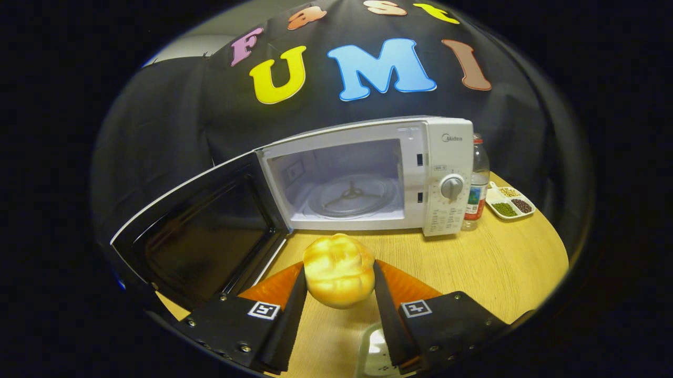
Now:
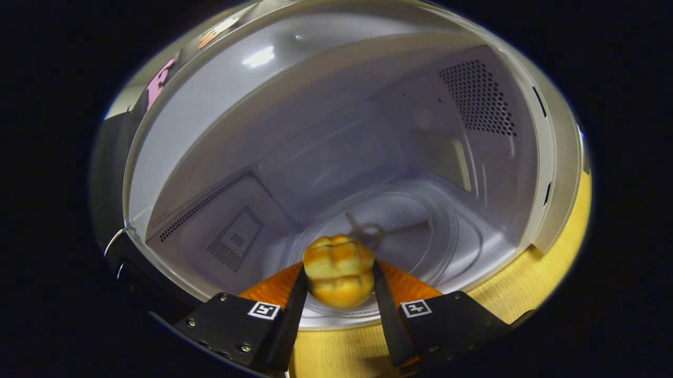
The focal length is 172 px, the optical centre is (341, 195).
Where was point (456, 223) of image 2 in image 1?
[386, 200]
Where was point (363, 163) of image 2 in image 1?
[368, 162]
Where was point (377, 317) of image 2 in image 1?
[335, 219]
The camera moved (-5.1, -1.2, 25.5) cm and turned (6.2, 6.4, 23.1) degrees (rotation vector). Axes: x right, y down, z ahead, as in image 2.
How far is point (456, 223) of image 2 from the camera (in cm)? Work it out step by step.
Same point in image 1: (386, 200)
Lens distortion: too large to triangulate
Depth by eye: about 14.8 cm
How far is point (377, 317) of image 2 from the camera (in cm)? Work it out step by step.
Same point in image 1: (335, 219)
Lens distortion: too large to triangulate
Depth by eye: about 10.8 cm
